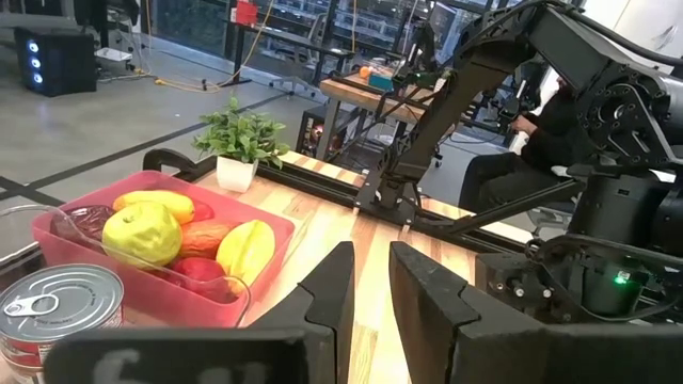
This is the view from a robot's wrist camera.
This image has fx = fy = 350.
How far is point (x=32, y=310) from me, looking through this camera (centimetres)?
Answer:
27.4 centimetres.
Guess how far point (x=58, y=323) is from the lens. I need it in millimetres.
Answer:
272 millimetres.
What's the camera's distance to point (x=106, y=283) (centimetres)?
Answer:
31.5 centimetres.
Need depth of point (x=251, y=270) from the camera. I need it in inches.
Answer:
16.4 inches.
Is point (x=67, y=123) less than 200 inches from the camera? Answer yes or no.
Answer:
Yes.
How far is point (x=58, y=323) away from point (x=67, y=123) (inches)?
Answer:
117.5 inches.
